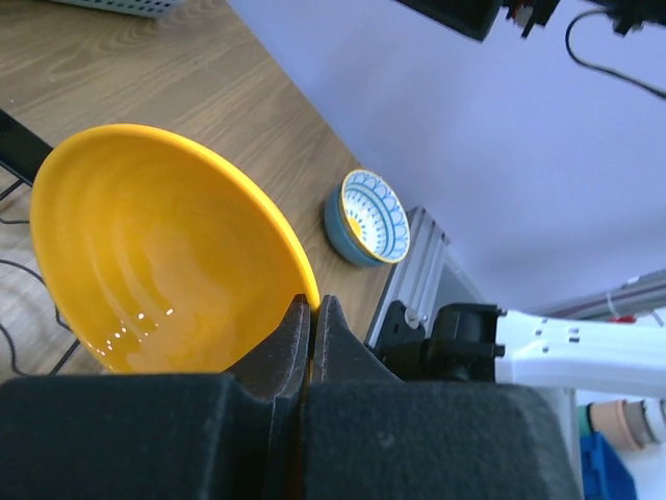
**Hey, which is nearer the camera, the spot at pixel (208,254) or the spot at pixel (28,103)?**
The spot at pixel (208,254)

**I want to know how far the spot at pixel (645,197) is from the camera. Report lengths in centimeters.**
~54.7 cm

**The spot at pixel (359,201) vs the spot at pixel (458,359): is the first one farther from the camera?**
Yes

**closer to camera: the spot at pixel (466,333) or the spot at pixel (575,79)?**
The spot at pixel (466,333)

